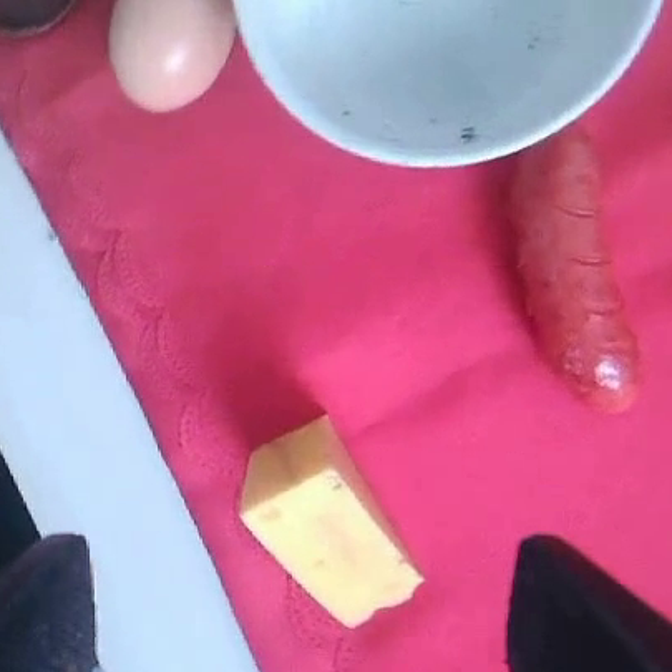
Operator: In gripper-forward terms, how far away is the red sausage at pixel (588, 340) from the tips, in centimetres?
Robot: 14 cm
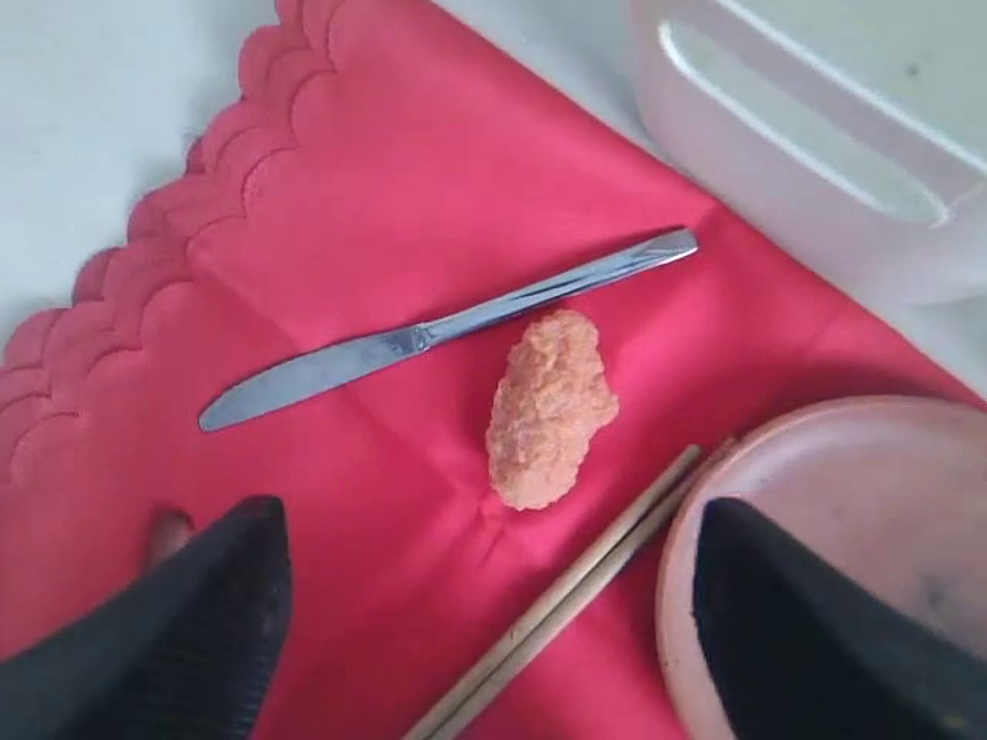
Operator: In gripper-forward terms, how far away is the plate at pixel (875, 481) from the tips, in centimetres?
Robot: 12 cm
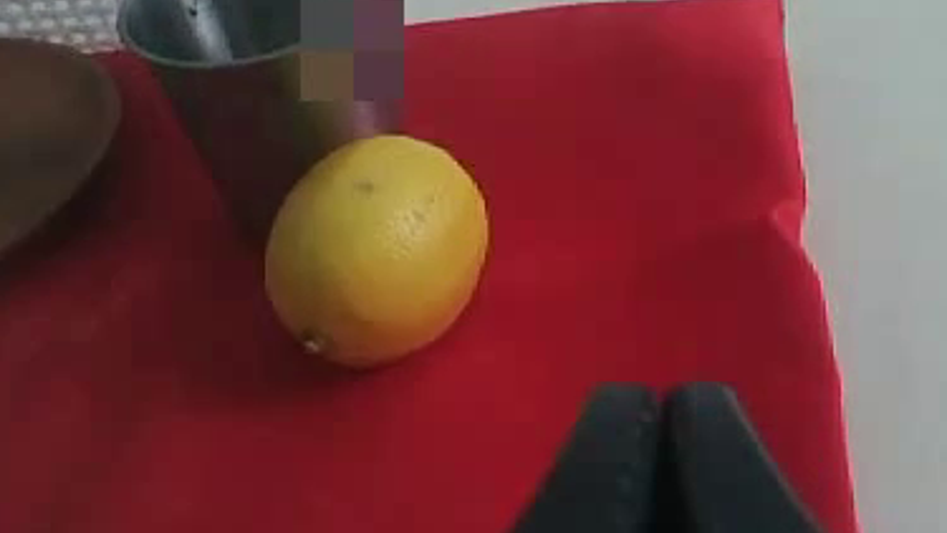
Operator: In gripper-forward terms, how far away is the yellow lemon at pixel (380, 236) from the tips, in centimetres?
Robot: 19 cm
